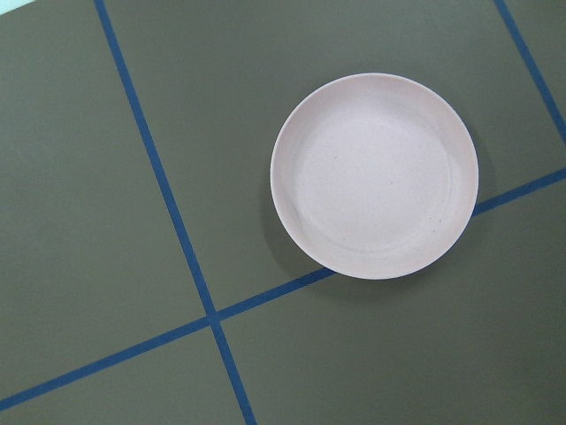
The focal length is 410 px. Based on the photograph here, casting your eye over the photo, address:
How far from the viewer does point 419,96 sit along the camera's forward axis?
0.408m

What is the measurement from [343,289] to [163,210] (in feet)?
0.669

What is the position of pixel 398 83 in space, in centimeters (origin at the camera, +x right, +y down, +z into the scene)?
(11.4, -12.9, 40.7)

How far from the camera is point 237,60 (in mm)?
447

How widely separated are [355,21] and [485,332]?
34.9 centimetres

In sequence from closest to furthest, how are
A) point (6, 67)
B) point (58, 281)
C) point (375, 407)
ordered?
1. point (375, 407)
2. point (58, 281)
3. point (6, 67)

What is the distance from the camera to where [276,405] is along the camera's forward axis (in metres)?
0.404

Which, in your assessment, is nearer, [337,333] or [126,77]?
[337,333]

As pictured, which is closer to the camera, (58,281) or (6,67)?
(58,281)

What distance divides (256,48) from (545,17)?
311mm

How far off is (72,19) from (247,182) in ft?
0.902

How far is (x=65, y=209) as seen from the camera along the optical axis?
0.436 meters

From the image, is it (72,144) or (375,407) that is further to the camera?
(72,144)

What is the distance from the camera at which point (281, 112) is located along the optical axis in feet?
1.434

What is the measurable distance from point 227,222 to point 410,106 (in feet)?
0.727

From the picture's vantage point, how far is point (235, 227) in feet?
1.396

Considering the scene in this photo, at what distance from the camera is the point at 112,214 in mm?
433

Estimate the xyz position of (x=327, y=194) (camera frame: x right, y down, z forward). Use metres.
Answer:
(0.045, -0.020, 0.418)

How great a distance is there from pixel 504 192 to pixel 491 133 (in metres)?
0.063

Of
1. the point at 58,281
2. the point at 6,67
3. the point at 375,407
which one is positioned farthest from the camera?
the point at 6,67

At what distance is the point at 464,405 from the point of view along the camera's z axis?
396mm

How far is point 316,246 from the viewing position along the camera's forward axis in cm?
40.1

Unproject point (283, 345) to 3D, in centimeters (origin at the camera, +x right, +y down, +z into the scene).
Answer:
(0.0, 13.1, 41.0)
